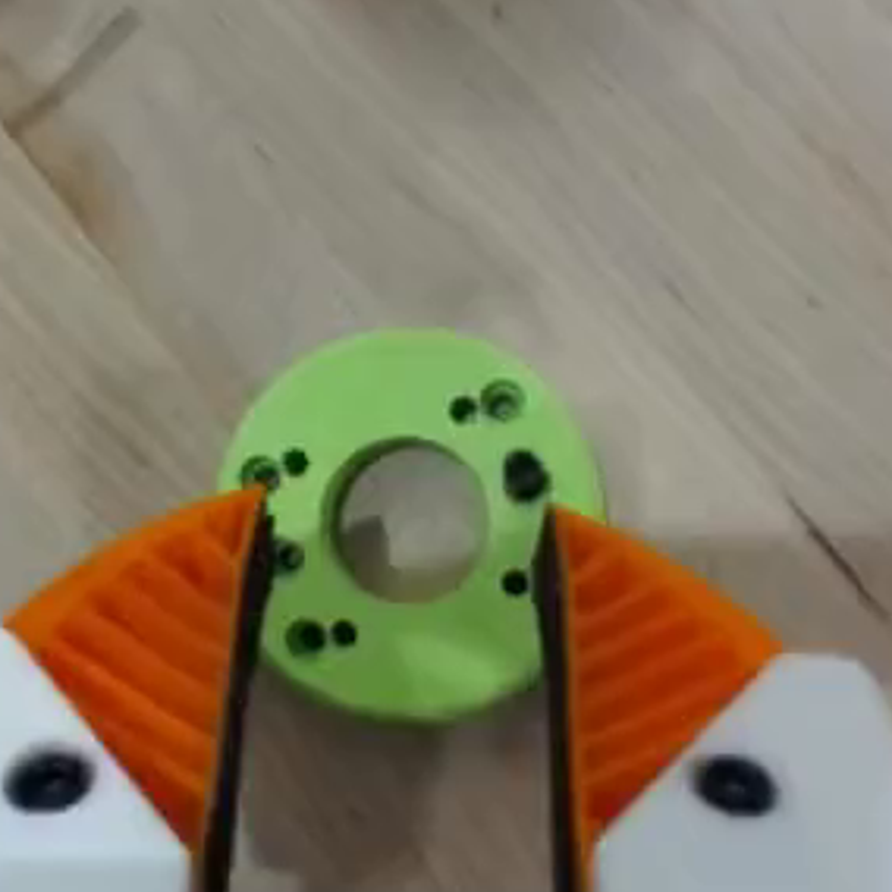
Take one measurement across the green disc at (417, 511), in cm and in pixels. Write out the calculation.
Physical span ≈ 8.8 cm
Opposite edges: (372, 335), (469, 712)
Span in the image = √((469 − 372)² + (712 − 335)²) = 389 px
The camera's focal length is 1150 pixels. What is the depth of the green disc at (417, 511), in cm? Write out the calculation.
Depth = focal length × physical span ÷ span in the image = 1150 × 8.8 ÷ 389 = 26.0 cm
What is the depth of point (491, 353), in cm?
26.1
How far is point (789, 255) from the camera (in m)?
0.28
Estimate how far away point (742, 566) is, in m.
0.27
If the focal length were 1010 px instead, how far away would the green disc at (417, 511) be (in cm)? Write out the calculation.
Depth = focal length × physical span ÷ span in the image = 1010 × 8.8 ÷ 389 = 22.8 cm
